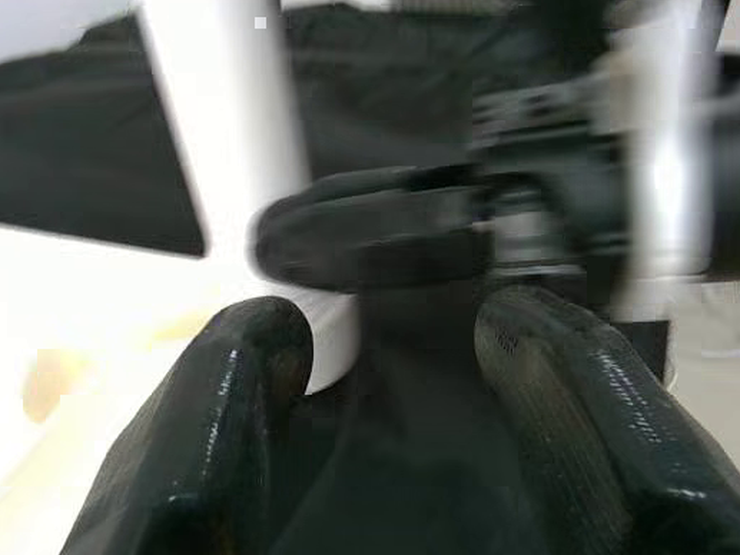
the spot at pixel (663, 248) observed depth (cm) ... 12.9
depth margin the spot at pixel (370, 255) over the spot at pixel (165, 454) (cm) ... 8.8
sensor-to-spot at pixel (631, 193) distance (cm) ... 12.8
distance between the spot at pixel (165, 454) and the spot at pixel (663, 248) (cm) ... 11.1
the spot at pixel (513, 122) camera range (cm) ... 14.2
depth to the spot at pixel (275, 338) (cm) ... 8.3
